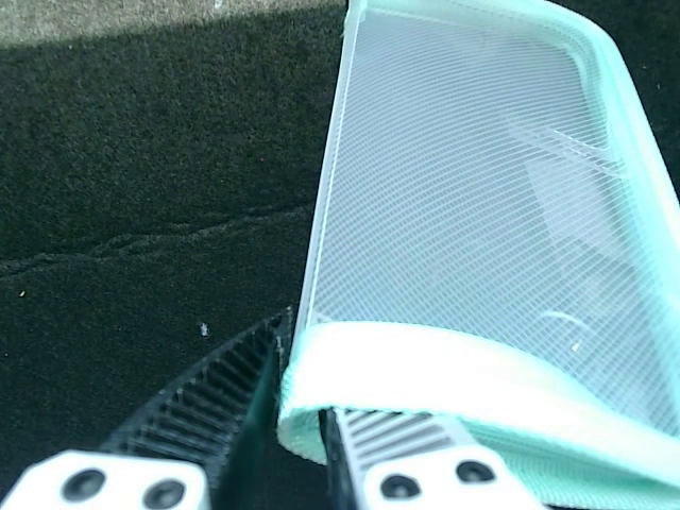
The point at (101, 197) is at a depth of 0.228 m.
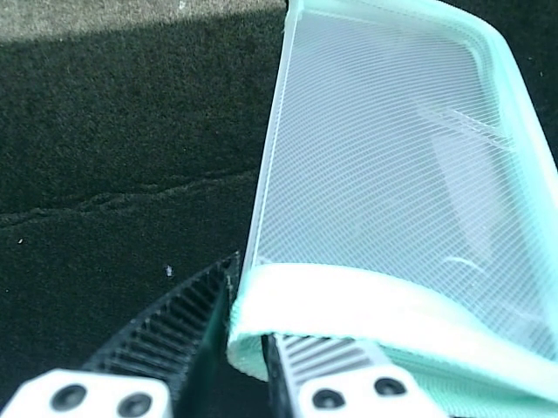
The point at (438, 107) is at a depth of 0.210 m.
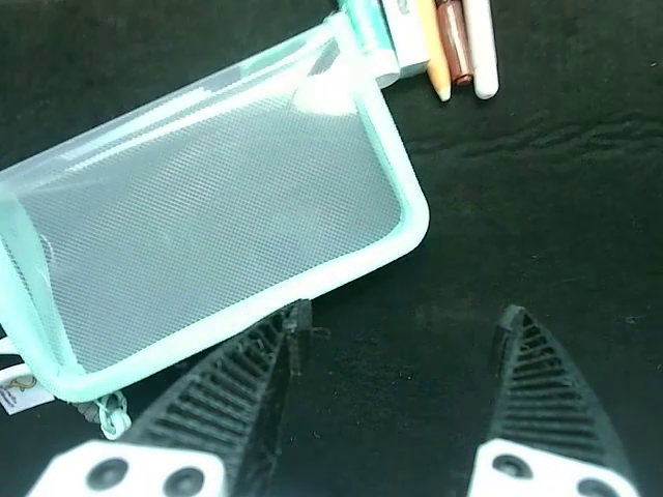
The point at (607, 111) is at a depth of 0.259 m.
